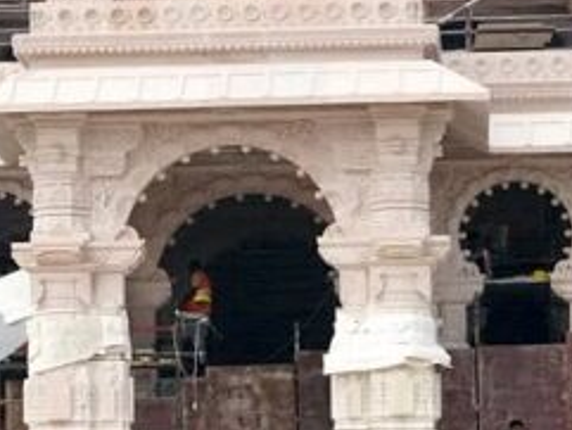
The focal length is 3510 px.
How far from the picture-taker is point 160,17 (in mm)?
33335

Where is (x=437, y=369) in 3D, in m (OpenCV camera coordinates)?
(1.42, 1.45, 32.95)

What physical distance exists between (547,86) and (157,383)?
16.4ft

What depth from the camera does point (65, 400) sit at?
107ft

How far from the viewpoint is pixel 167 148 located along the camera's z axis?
33241 mm

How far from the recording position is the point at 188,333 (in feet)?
117

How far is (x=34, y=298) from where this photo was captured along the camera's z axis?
33.0 m

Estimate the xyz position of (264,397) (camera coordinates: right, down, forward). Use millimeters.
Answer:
(-213, 1823, 35061)

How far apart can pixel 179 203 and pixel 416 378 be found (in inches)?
164

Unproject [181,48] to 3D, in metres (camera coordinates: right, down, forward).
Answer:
(-0.99, -1.57, 33.15)

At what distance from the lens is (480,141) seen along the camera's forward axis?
34991mm

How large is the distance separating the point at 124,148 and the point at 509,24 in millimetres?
8111

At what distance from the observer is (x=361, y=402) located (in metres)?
32.7

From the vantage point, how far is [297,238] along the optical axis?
3832 centimetres

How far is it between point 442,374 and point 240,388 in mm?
2057

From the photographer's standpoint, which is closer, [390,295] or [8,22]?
[390,295]

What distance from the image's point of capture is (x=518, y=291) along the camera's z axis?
37.5m

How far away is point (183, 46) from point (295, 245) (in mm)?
5847

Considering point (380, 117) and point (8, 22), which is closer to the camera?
point (380, 117)

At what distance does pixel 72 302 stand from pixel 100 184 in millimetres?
1182
